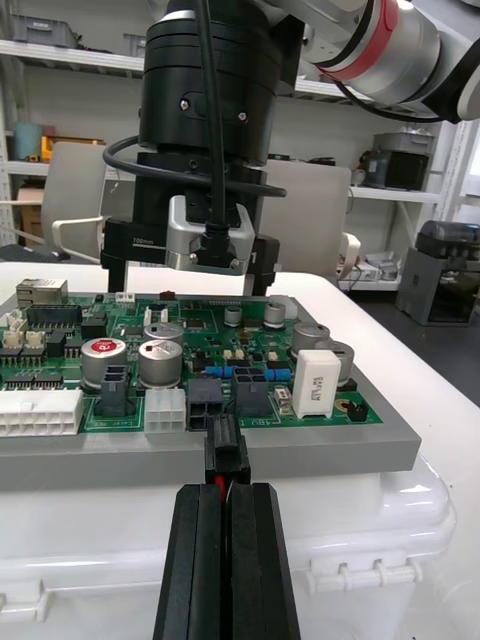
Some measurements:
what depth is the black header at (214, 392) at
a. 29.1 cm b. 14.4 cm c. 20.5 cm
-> b
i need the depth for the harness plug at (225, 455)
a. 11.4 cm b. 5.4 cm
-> a
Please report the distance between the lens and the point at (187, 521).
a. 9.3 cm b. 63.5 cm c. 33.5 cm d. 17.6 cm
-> a
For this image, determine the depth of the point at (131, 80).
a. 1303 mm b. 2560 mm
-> b
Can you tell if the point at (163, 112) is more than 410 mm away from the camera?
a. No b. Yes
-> a
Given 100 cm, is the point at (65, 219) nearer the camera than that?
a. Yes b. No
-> b
